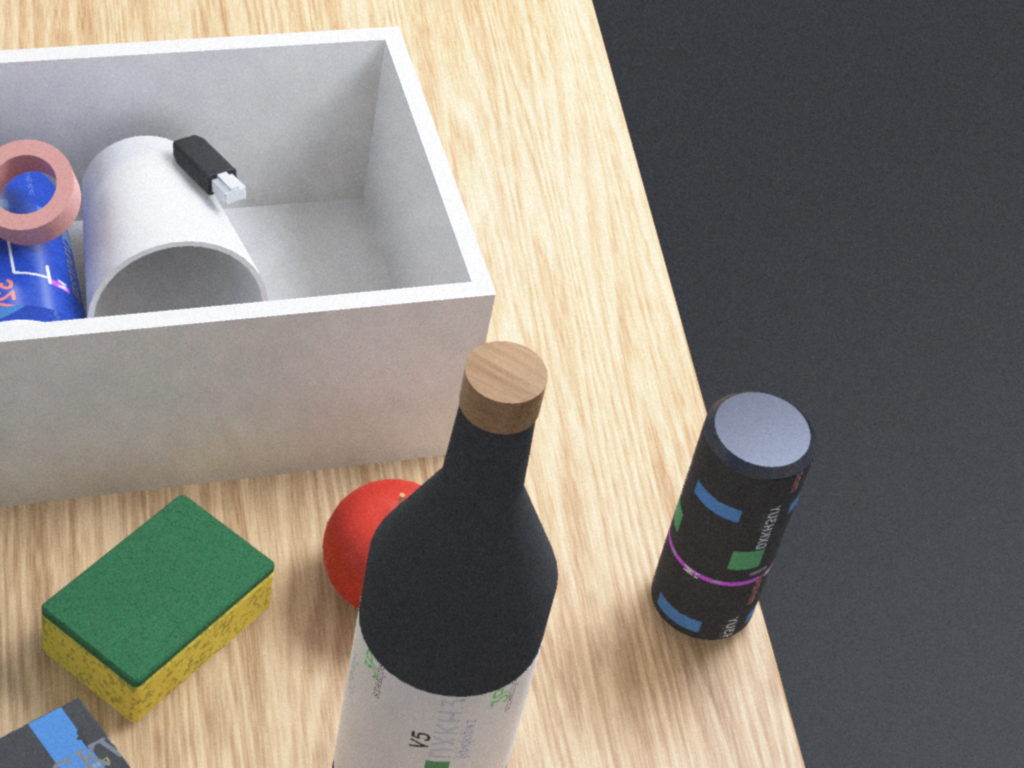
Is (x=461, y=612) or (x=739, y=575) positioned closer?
(x=461, y=612)

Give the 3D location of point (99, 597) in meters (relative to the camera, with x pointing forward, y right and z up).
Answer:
(1.034, -0.190, -0.098)

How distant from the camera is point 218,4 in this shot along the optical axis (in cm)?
138.3

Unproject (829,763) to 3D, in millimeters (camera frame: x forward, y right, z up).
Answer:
(2129, 301, -360)

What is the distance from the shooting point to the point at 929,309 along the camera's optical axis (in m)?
2.56

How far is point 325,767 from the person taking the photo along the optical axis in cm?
103.3

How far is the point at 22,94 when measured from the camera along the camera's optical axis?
1.16m

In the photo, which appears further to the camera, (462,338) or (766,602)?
(766,602)

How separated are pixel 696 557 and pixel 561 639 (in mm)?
83

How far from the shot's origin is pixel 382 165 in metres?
1.23

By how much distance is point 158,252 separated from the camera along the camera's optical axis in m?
1.21

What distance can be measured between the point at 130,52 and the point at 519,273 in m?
0.25

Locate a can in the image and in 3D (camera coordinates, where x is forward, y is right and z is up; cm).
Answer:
[732, 514], at (103.8, 10.2, -6.0)

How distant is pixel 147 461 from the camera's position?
1.11 m

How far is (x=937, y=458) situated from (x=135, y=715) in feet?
5.00

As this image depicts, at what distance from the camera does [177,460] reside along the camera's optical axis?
3.653 feet

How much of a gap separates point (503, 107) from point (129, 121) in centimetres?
26.0

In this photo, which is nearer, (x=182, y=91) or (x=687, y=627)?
(x=687, y=627)
